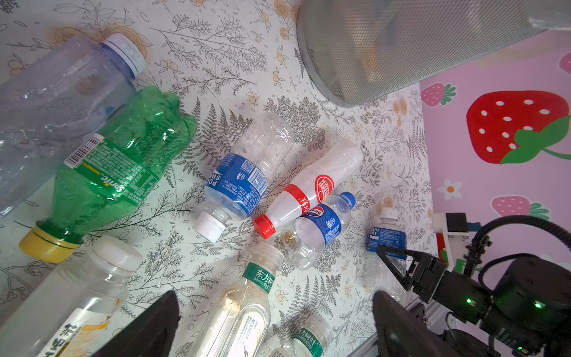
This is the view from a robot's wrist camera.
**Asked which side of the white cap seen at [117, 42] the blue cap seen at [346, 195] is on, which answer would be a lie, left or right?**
Left

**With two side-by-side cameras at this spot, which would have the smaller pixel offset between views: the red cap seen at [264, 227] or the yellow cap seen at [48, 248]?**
The red cap

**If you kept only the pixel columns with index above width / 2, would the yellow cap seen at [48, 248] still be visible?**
No

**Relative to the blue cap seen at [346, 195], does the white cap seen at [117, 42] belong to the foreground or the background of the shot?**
The foreground

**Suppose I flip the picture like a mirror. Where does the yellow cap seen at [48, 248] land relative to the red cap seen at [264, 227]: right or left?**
Right

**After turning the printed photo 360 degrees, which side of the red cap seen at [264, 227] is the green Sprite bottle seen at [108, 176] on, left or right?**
Left

